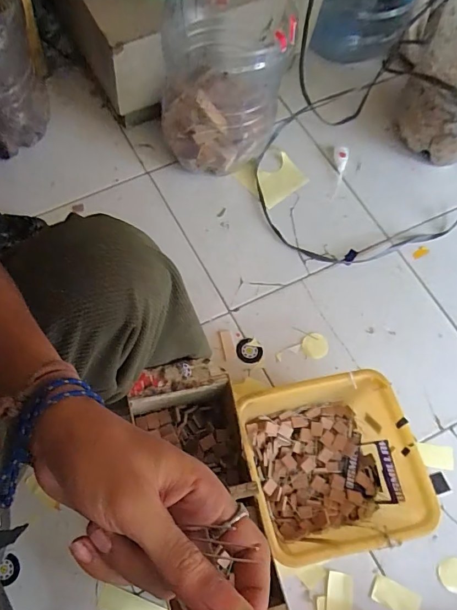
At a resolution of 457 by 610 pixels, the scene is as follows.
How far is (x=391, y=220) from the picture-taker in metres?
1.028

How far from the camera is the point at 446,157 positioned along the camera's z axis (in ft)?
3.538

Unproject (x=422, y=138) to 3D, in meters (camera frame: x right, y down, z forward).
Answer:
(0.405, -0.340, 1.057)

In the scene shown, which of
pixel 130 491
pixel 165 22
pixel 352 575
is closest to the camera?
pixel 130 491

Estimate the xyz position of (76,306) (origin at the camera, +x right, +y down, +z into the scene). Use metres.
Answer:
(-0.123, 0.002, 0.328)

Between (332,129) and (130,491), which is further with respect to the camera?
(332,129)

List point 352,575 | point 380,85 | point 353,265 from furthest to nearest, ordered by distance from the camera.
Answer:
1. point 380,85
2. point 353,265
3. point 352,575

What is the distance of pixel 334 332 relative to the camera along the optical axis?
2.933 ft

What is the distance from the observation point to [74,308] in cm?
32.8

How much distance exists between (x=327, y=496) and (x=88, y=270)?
591mm

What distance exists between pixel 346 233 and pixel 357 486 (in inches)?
21.12

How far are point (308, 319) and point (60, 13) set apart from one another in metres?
0.849

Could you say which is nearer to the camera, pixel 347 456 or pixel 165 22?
pixel 347 456

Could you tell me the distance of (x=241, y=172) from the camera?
102.7 centimetres

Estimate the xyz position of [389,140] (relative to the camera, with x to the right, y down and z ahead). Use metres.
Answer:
(0.356, -0.358, 1.114)

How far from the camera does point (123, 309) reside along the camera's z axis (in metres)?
0.332

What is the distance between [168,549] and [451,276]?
37.04 inches

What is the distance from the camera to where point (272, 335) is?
0.867 m

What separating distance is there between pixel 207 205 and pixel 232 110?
190 millimetres

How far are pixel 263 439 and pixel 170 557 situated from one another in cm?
58.0

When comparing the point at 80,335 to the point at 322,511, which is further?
the point at 322,511

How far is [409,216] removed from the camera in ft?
3.390

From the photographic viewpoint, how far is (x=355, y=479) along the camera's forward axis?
2.369 ft
